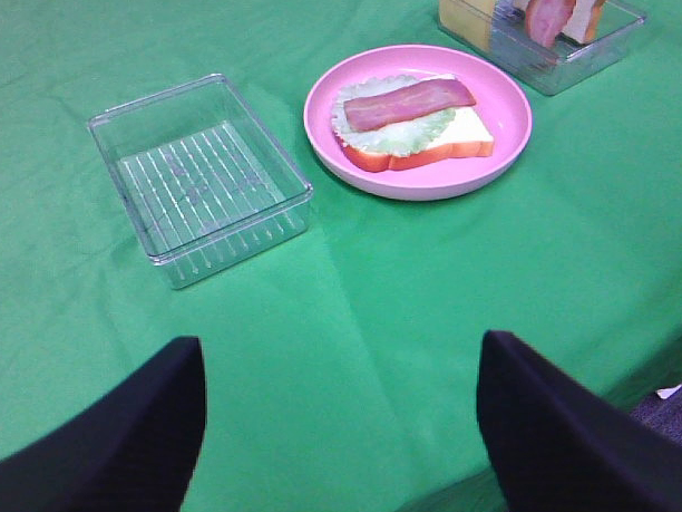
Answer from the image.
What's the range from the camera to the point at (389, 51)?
56.7 cm.
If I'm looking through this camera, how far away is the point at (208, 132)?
54.5 cm.
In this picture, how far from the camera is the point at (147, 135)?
52.4 cm.
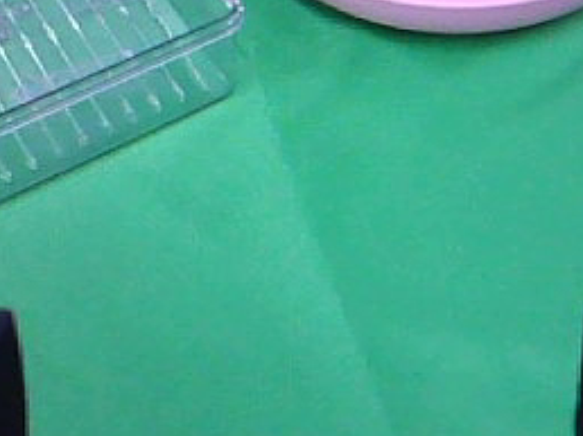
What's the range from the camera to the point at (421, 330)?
39.8 cm.
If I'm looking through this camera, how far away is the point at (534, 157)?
43.8 cm.
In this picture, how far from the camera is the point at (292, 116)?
45.3 cm.
